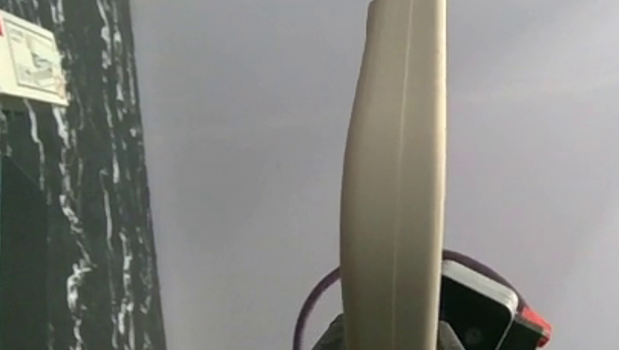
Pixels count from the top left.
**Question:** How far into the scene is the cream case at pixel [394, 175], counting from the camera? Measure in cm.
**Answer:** Roughly 8.1cm

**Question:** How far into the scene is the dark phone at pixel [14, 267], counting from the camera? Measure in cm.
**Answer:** Roughly 45.4cm

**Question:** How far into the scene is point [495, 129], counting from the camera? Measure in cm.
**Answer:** Roughly 85.1cm

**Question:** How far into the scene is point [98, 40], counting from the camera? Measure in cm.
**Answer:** Roughly 74.4cm

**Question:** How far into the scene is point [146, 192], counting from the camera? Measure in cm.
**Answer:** Roughly 81.7cm

